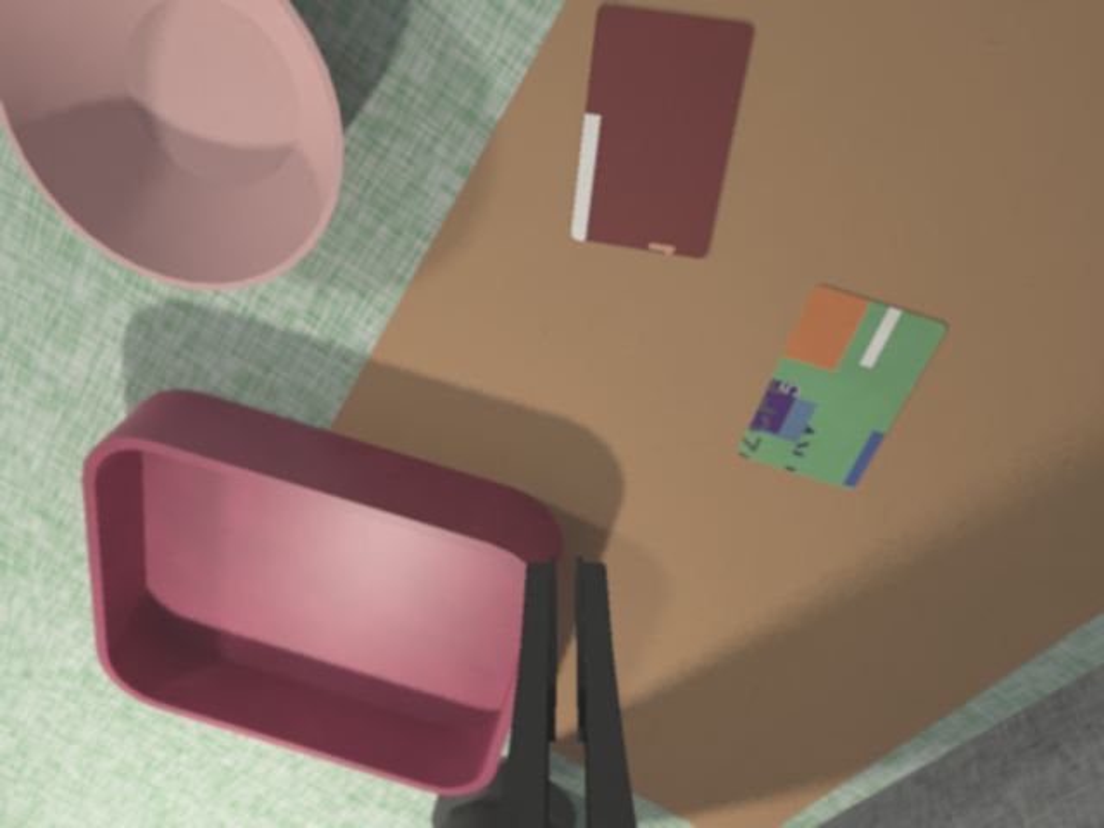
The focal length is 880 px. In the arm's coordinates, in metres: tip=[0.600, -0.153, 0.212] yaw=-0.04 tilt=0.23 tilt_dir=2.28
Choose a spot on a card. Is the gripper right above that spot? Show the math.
Card: pixel (658, 128)
Where the gripper would land: (663, 160)
Offset right in the picture ≈ -0.002 m
Offset up in the picture ≈ 0.012 m
Picture right, in the arm's axes = (cos(yaw), sin(yaw)) = (cos(-0.04), sin(-0.04)) = (0.999, -0.040)
Picture up, in the arm's axes = (-sin(yaw), cos(yaw)) = (0.040, 0.999)
Move = offset right · picture right + offset up · picture up = -0.002 · (0.999, -0.040) + 0.012 · (0.040, 0.999) = (-0.002, 0.012) m
New position = tip + move = (0.600, -0.153) + (-0.002, 0.012) = (0.598, -0.141) m
Length of the move = √((-0.002)² + 0.012²) = 0.012 m
Lined up (within 0.02 m)? 0.012 < 0.02, so yes
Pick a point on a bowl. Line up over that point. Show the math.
Bowl: pixel (176, 131)
Where the gripper would land: (663, 160)
Offset right in the picture ≈ -0.193 m
Offset up in the picture ≈ 0.004 m
Picture right, in the arm's axes = (cos(yaw), sin(yaw)) = (cos(-0.04), sin(-0.04)) = (0.999, -0.040)
Picture up, in the arm's axes = (-sin(yaw), cos(yaw)) = (0.040, 0.999)
Move = offset right · picture right + offset up · picture up = -0.193 · (0.999, -0.040) + 0.004 · (0.040, 0.999) = (-0.193, 0.012) m
New position = tip + move = (0.600, -0.153) + (-0.193, 0.012) = (0.407, -0.141) m
Length of the move = √((-0.193)² + 0.012²) = 0.193 m
Lined up to begin with (within 0.02 m)? 0.193 ≥ 0.02, so no
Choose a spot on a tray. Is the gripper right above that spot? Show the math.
Tray: pixel (311, 589)
Where the gripper would land: (663, 160)
Offset right in the picture ≈ -0.177 m
Offset up in the picture ≈ -0.240 m
Picture right, in the arm's axes = (cos(yaw), sin(yaw)) = (cos(-0.04), sin(-0.04)) = (0.999, -0.040)
Picture up, in the arm's axes = (-sin(yaw), cos(yaw)) = (0.040, 0.999)
Move = offset right · picture right + offset up · picture up = -0.177 · (0.999, -0.040) + (-0.240) · (0.040, 0.999) = (-0.186, -0.233) m
New position = tip + move = (0.600, -0.153) + (-0.186, -0.233) = (0.414, -0.386) m
Length of the move = √((-0.186)² + (-0.233)²) = 0.298 m
Lined up (within 0.02 m)? 0.298 ≥ 0.02, so no
